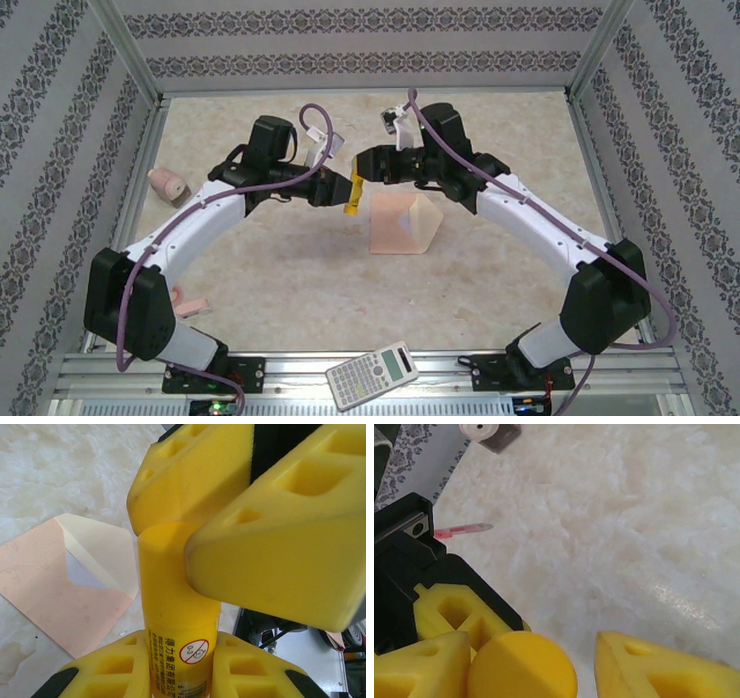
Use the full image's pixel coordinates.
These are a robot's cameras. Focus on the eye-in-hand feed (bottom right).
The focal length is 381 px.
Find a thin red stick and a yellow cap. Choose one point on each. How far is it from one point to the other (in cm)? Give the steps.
Thin red stick: at (461, 529), depth ≈ 56.9 cm
Yellow cap: at (521, 683), depth ≈ 8.5 cm
Offset across the image ≈ 10.3 cm
Depth offset = 56.9 - 8.5 = 48.4 cm
Distance = √(offset across the image² + depth offset²) = √(10.3² + 48.4²) = 49.5 cm
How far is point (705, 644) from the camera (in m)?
0.295
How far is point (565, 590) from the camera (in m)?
0.405
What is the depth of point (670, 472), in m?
0.374
